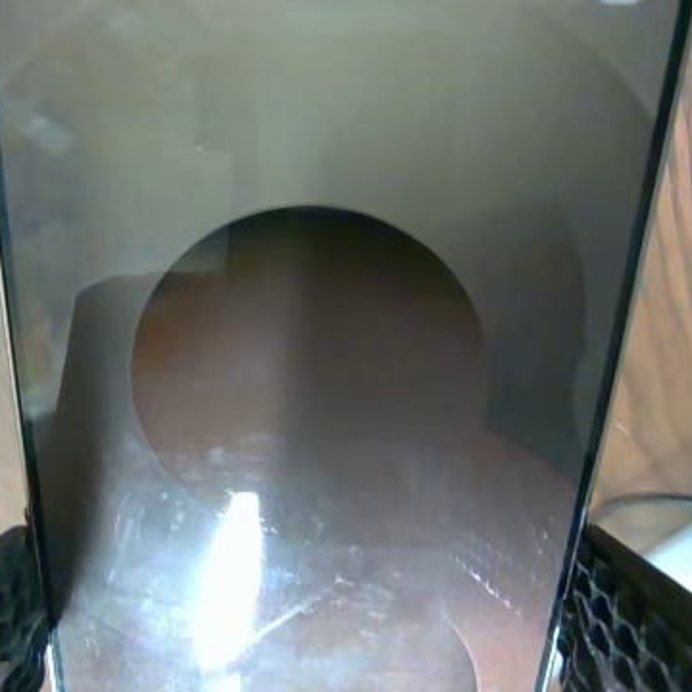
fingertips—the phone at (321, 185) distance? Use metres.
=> 0.058
